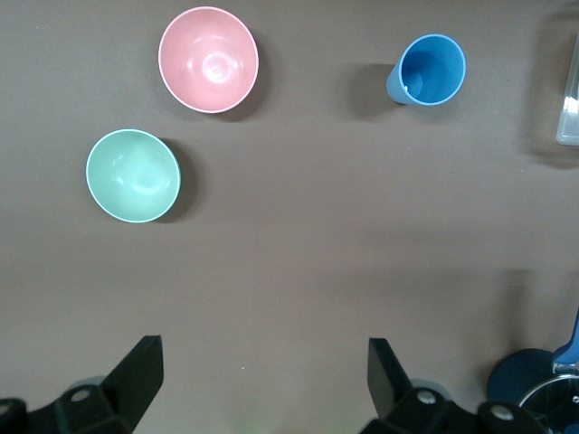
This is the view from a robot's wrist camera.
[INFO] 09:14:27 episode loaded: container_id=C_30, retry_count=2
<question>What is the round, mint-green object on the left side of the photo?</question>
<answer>It is a bowl.</answer>
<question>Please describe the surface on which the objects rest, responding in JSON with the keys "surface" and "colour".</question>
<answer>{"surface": "plain, smooth flat surface", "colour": "greyish-beige"}</answer>
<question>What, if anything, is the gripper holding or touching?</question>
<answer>Nothing</answer>
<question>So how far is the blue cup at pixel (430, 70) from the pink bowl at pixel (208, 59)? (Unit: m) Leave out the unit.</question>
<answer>0.322</answer>
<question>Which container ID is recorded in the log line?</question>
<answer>C_30</answer>
